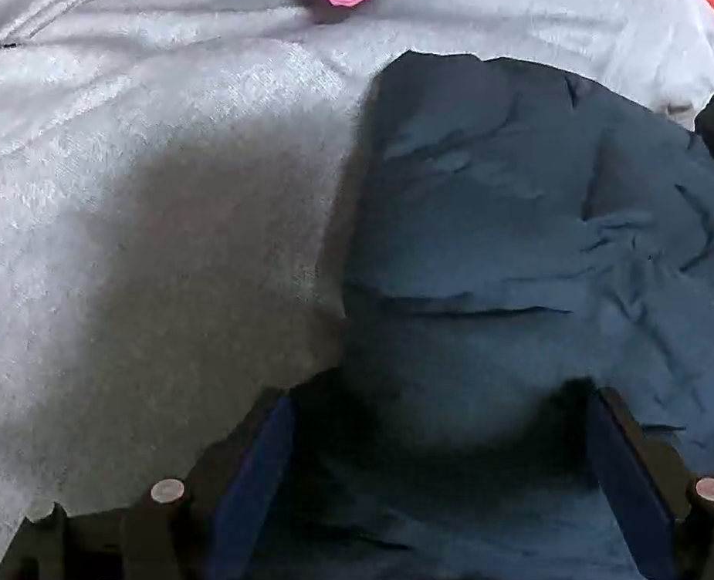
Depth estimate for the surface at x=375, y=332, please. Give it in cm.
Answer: 13.0 centimeters.
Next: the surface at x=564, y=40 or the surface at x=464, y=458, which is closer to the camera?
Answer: The surface at x=464, y=458.
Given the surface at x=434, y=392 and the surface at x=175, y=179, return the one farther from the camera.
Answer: The surface at x=175, y=179.
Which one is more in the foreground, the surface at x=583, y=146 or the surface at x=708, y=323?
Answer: The surface at x=708, y=323.
